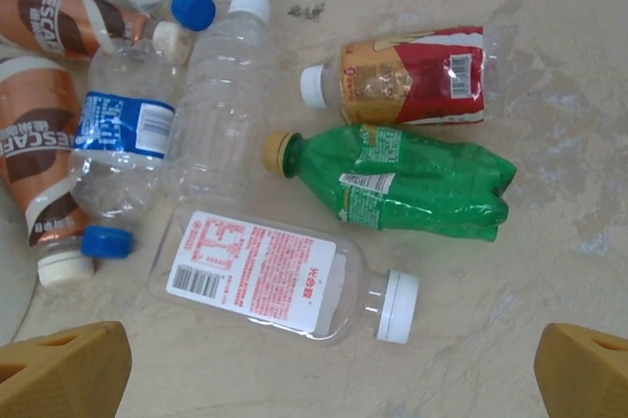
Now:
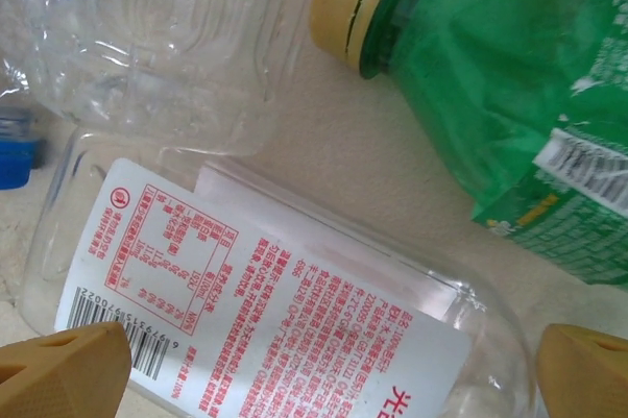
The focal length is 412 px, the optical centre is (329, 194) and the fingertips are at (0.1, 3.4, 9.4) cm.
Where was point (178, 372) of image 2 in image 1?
[224, 289]
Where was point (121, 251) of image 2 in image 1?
[198, 244]
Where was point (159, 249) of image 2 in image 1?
[214, 240]
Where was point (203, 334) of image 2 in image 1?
[234, 268]
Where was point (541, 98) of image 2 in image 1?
[344, 166]
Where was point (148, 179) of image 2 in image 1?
[208, 216]
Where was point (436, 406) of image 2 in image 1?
[328, 269]
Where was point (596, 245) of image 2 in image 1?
[366, 203]
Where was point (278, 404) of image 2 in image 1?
[267, 288]
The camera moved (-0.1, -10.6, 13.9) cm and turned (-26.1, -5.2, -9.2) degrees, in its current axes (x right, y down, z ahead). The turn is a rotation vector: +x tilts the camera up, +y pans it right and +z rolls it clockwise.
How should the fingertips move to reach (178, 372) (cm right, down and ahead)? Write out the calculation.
Same point in image 1: (224, 289)
Lens distortion: small
With the camera's turn undone = (224, 289) rotated by (26.1, 5.2, 9.2) degrees = (264, 84)
Parallax in y = 84 − 372 = -288 px
Pixels from centre = 84 − 194 = -110 px
Depth = (focal length × move down − pixels from centre × move ahead) / parallax = (412 × (-10.6) − (-110) × 13.9) / (-288) = (-4367.2 − (-1529)) / (-288) = -2838.2 / (-288) = 9.9 cm
Right of the camera = (x − centre x) × depth / focal length = (178 − 329) × 9.9 / 412 = -3.6 cm
Down from the camera = (y − centre y) × depth / focal length = (372 − 194) × 9.9 / 412 = 4.3 cm
Offset = (right, down, depth) − fingertips = (-3.6, 4.3, 9.9) − (0.1, 3.4, 9.4) = (-3.7, 0.9, 0.5) cm
Would the fingertips close on that exact spot? maybe
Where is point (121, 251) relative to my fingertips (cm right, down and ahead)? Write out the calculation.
Same point in image 1: (198, 244)
Lens distortion: small
With the camera's turn undone = (198, 244) rotated by (26.1, 5.2, 9.2) degrees = (241, 32)
Parallax in y = 32 − 251 = -219 px
Pixels from centre = 32 − 194 = -162 px
Depth = (focal length × move down − pixels from centre × move ahead) / parallax = (412 × (-10.6) − (-162) × 13.9) / (-219) = (-4367.2 − (-2251.8)) / (-219) = -2115.4 / (-219) = 9.7 cm
Right of the camera = (x − centre x) × depth / focal length = (121 − 329) × 9.7 / 412 = -4.9 cm
Down from the camera = (y − centre y) × depth / focal length = (251 − 194) × 9.7 / 412 = 1.3 cm
Offset = (right, down, depth) − fingertips = (-4.9, 1.3, 9.7) − (0.1, 3.4, 9.4) = (-5.0, -2.1, 0.3) cm
Would the fingertips close on that exact spot? maybe
